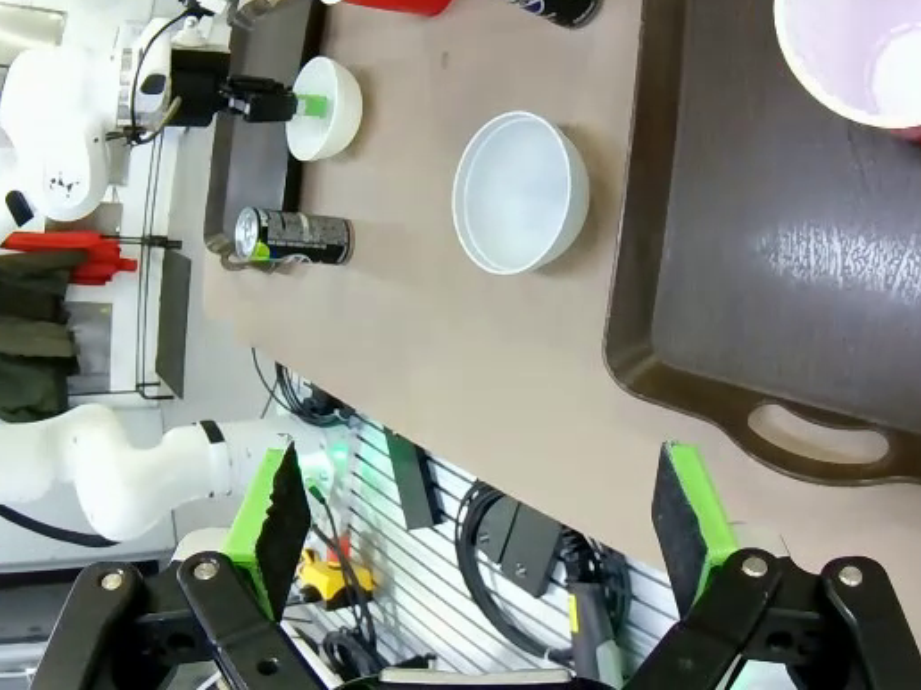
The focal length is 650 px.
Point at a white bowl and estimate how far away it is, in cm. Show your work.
Pixel: (520, 180)
Edge pixels: (521, 111), (521, 271)
Apparent size = 271 - 111 = 160 px
True size: about 11.4 cm
Depth = focal length * true size / apparent size = 650 * 11.4 / 160 = 46.3 cm
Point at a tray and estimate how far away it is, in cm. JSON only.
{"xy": [821, 266], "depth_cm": 32.0}
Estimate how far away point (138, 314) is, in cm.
420.3
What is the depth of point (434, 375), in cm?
56.8
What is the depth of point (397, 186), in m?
0.617
